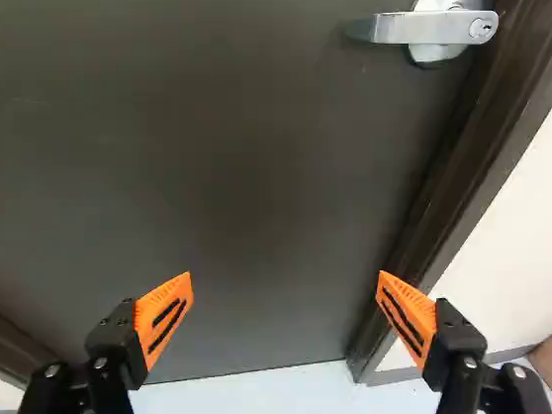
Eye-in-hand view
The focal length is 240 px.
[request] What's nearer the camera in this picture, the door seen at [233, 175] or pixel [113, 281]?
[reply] That would be the door seen at [233, 175].
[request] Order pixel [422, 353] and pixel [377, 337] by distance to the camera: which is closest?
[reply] Should be pixel [422, 353].
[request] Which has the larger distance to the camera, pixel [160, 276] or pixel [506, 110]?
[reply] My answer is pixel [160, 276].
